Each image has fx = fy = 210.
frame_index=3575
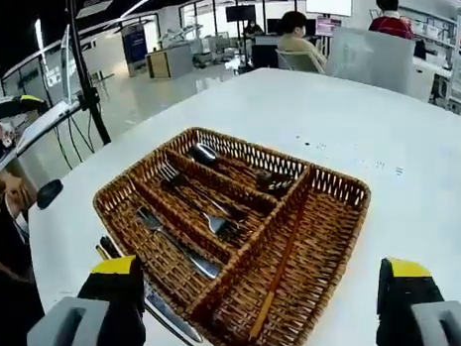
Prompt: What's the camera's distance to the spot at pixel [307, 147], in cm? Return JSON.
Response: {"result_cm": 40.9}

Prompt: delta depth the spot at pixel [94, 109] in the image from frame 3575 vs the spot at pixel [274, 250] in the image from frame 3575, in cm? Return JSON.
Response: {"result_cm": 40.6}

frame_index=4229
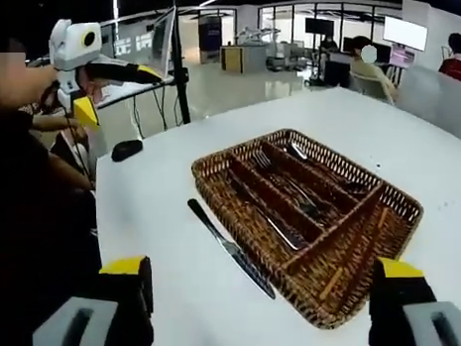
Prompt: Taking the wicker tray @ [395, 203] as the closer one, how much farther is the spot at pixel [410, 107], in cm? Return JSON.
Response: {"result_cm": 47.0}

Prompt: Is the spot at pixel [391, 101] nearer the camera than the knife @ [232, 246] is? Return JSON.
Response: {"result": false}

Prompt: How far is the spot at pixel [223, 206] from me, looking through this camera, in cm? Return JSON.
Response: {"result_cm": 29.4}

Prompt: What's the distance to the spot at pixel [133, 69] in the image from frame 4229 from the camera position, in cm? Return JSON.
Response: {"result_cm": 28.5}

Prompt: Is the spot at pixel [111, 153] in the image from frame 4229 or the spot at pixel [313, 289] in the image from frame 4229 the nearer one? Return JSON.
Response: {"result": "spot at pixel [313, 289] in the image from frame 4229"}

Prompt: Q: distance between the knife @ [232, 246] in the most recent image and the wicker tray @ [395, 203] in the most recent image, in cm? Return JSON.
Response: {"result_cm": 28.9}

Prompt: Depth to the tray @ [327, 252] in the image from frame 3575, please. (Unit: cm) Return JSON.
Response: {"result_cm": 22.4}

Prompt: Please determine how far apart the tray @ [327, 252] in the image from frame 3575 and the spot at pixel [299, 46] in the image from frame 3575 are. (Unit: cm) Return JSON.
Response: {"result_cm": 190.6}

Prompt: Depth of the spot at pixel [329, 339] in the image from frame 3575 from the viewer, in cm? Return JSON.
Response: {"result_cm": 14.7}

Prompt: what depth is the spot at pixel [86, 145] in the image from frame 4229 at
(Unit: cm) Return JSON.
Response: {"result_cm": 85.8}

